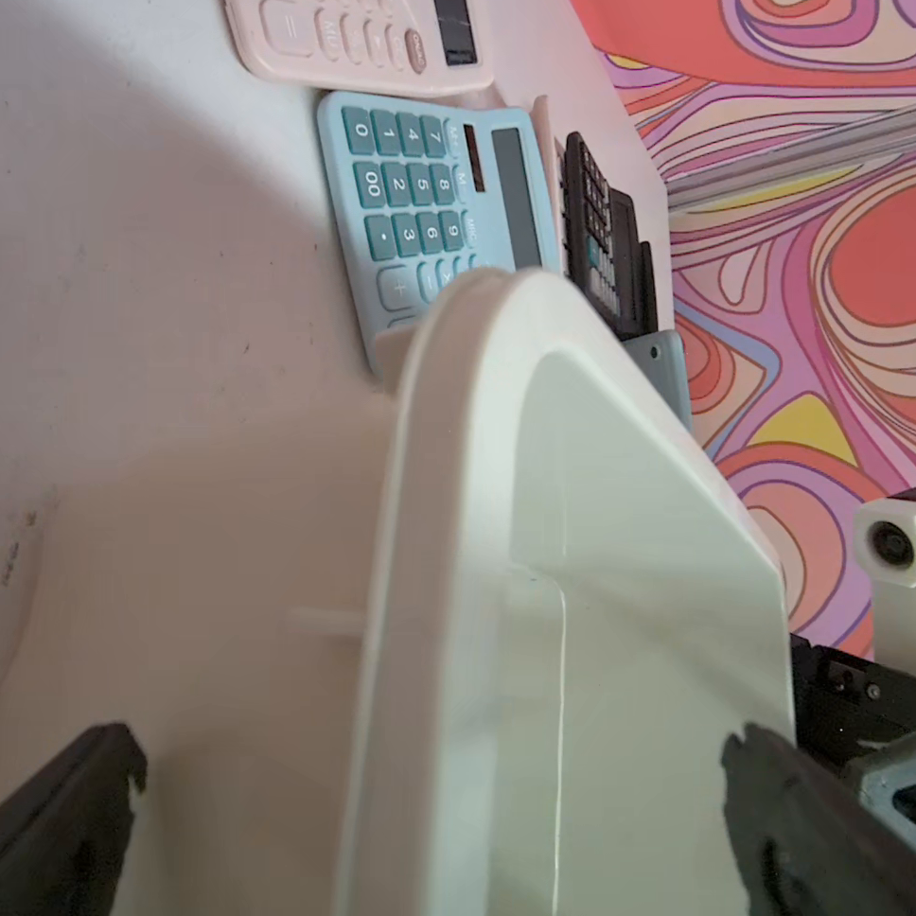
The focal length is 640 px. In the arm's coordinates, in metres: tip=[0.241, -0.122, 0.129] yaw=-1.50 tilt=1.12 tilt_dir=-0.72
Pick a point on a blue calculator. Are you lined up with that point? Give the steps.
Blue calculator: pixel (436, 176)
Where the gripper would land if it went straight down: (35, 677)
Offset right in the picture ≈ 0.148 m
Offset up in the picture ≈ 0.196 m
Picture right, in the arm's axes = (cos(yaw), sin(yaw)) = (cos(-1.50), sin(-1.50)) = (0.071, -0.997)
Picture up, in the arm's axes = (-sin(yaw), cos(yaw)) = (0.997, 0.071)
Move = offset right × picture right + offset up × picture up = 0.148 × (0.071, -0.997) + 0.196 × (0.997, 0.071) = (0.206, -0.134) m
Target = tip + move = (0.241, -0.122) + (0.206, -0.134) = (0.447, -0.256) m
Length of the move = √(0.206² + (-0.134)²) = 0.246 m
Lined up (within 0.02 m)? 0.246 ≥ 0.02, so no
